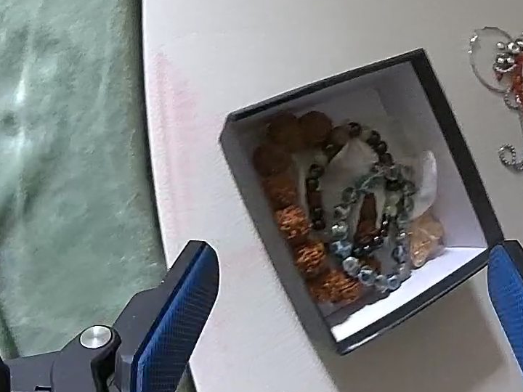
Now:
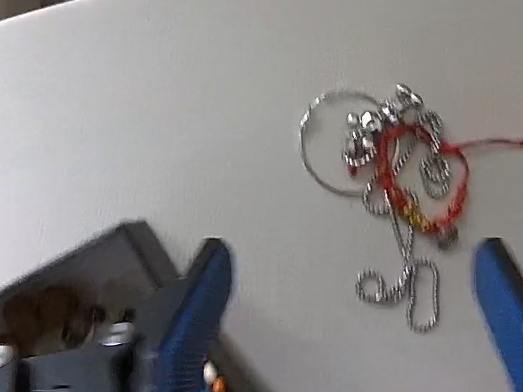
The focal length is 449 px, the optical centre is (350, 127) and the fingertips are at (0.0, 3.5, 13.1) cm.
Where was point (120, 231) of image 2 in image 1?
[406, 60]
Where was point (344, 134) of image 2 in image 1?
[494, 53]
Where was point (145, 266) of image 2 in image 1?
[425, 91]
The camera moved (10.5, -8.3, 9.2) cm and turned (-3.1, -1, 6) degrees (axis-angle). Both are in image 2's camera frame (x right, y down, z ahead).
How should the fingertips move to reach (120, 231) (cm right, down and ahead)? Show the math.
Match in image 1: (406, 60)
Lens distortion: too large to triangulate
Depth ≈ 12.4 cm
Right of the camera ≈ -7.2 cm
Down from the camera ≈ 3.3 cm
From the fingertips = (right, down, depth) − fingertips = (-7.2, 3.3, 12.4) − (0.0, 3.5, 13.1) = (-7.2, -0.2, -0.7) cm
Would closing now pinch that exact spot? no
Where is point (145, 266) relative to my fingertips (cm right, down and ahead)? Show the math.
Match in image 1: (425, 91)
Lens distortion: too large to triangulate
Depth ≈ 12.9 cm
Right of the camera ≈ -6.6 cm
Down from the camera ≈ 4.5 cm
From the fingertips = (right, down, depth) − fingertips = (-6.6, 4.5, 12.9) − (0.0, 3.5, 13.1) = (-6.6, 1.0, -0.2) cm
Would closing now pinch that exact spot? no
